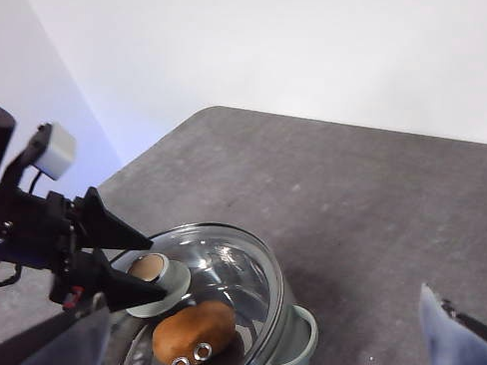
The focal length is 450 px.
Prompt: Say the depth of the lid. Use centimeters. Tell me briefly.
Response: About 53 cm.

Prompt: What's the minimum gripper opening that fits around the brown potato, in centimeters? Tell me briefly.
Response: Around 6 cm across.

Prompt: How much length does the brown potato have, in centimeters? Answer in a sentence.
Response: I make the brown potato about 9 cm.

